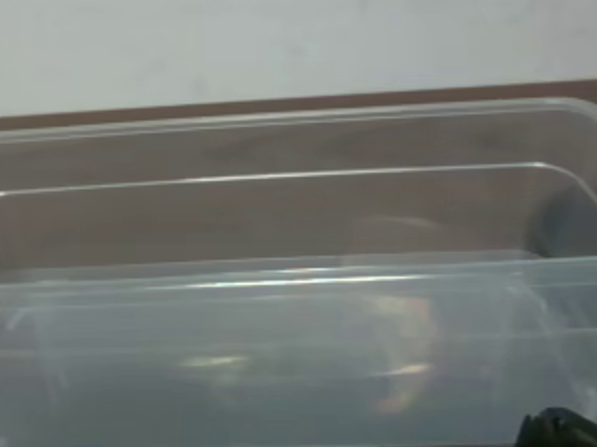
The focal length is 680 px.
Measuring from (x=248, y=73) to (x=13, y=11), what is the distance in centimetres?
21.0

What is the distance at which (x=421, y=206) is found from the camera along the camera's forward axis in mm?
367

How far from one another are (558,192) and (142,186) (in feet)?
0.68

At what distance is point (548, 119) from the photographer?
33.1cm

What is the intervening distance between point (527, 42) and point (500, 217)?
11.74 inches

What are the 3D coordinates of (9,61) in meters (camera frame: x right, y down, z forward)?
(-0.256, -0.144, 0.568)

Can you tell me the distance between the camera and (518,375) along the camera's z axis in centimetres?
27.4

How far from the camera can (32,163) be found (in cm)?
33.0

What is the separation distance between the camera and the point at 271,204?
359 mm

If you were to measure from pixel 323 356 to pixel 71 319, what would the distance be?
94mm

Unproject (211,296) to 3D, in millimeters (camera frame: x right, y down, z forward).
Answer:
(-30, 25, 229)

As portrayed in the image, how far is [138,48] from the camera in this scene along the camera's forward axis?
57.5 centimetres

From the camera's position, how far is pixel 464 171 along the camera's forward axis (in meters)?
0.35

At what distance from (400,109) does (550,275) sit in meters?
0.13

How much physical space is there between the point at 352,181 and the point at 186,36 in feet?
0.95

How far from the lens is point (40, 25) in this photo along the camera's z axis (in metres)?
0.55

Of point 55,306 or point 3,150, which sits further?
point 3,150

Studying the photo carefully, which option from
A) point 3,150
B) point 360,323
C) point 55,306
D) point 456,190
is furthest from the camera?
point 456,190

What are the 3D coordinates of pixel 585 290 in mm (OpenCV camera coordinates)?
(92, 22, 234)

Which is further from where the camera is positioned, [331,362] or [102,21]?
[102,21]

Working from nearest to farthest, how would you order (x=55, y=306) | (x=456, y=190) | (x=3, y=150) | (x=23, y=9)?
1. (x=55, y=306)
2. (x=3, y=150)
3. (x=456, y=190)
4. (x=23, y=9)

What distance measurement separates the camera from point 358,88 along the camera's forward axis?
61.8 centimetres

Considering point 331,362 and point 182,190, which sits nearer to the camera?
point 331,362
